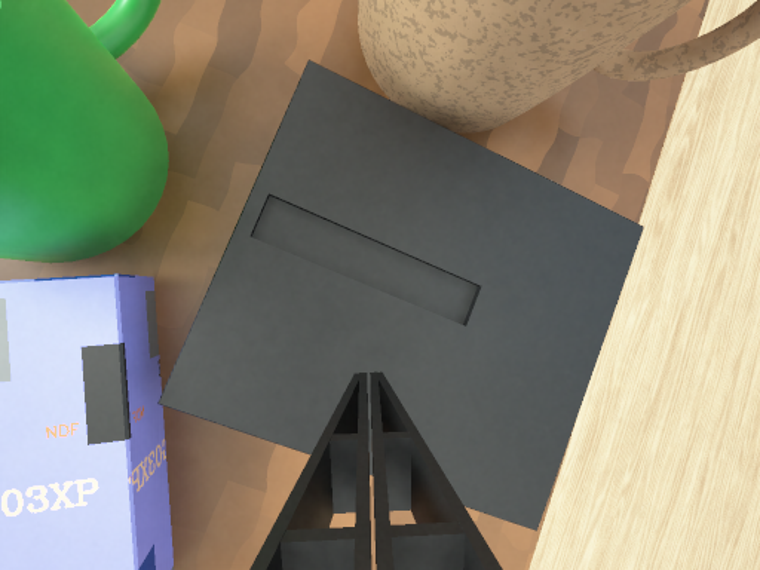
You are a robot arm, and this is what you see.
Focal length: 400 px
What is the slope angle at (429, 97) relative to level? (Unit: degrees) 85°
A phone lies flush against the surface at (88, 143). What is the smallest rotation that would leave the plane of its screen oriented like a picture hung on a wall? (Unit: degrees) 0°
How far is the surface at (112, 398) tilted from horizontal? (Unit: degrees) 0°
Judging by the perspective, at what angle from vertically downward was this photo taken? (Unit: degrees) 10°
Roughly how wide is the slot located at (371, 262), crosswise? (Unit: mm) 16 mm
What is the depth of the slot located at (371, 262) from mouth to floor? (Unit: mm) 3 mm
